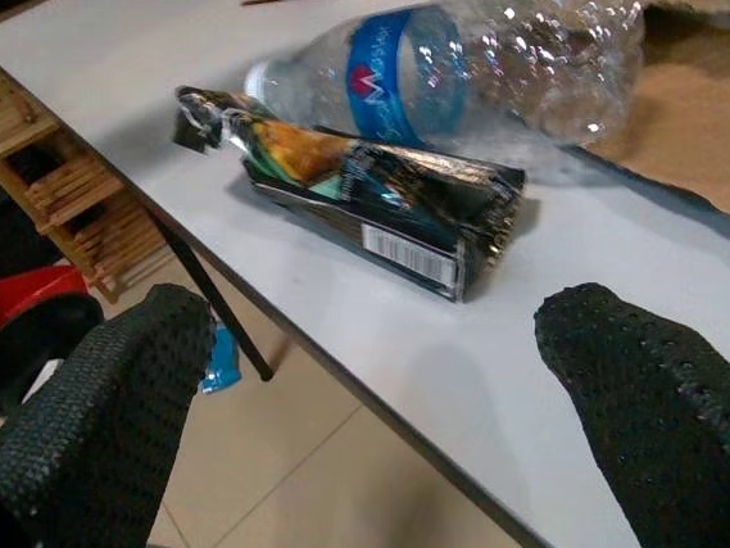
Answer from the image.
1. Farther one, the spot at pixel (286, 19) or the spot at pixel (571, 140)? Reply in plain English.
The more distant is the spot at pixel (286, 19).
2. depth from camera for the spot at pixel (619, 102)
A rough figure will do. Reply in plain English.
16 cm, roughly.
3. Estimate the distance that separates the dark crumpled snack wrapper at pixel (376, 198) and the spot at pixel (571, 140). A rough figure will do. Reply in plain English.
About 7 cm, straight-line.
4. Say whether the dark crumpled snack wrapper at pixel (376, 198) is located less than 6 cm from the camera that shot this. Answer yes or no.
No.
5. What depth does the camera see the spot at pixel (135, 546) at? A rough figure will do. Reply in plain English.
It's about 7 cm away.
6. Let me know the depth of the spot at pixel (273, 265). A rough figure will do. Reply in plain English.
The camera is 19 cm from the spot at pixel (273, 265).
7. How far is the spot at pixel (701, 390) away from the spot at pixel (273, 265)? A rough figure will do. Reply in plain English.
Estimated: 15 cm.
